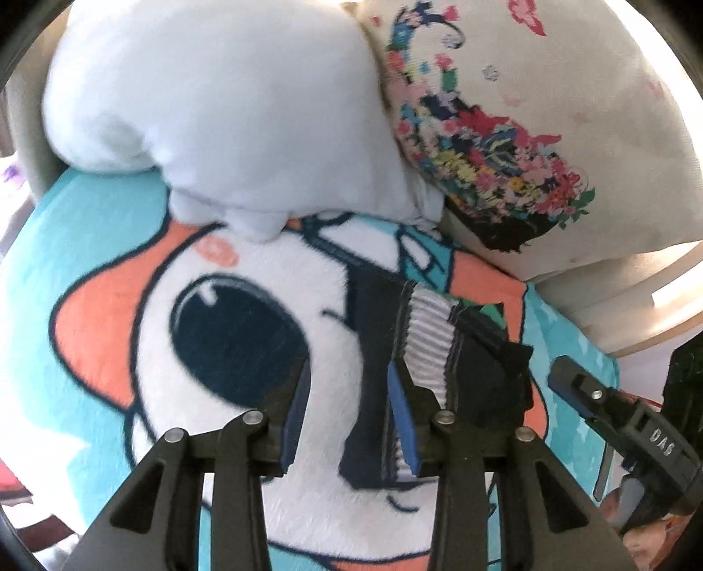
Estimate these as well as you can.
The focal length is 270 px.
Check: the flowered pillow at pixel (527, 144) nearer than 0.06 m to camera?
No.

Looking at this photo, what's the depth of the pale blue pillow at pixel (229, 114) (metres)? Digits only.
0.121

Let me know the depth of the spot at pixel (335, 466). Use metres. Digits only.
0.160

